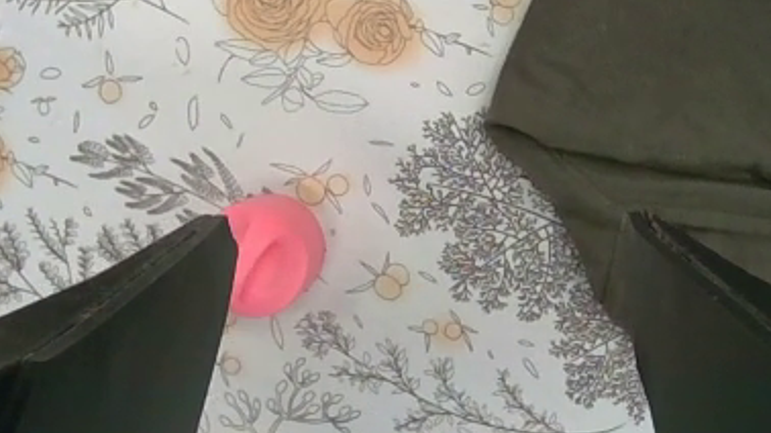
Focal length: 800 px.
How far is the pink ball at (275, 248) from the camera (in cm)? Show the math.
True span ~ 4.2 cm
Opposite edges: (271, 195), (281, 311)
Apparent span = sqrt((281 - 271)**2 + (311 - 195)**2) = 116 px
Distance = focal length * true span / apparent span = 800 * 4.2 / 116 = 29.0 cm
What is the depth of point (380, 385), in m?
0.312
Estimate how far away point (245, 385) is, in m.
0.316
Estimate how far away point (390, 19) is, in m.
0.309
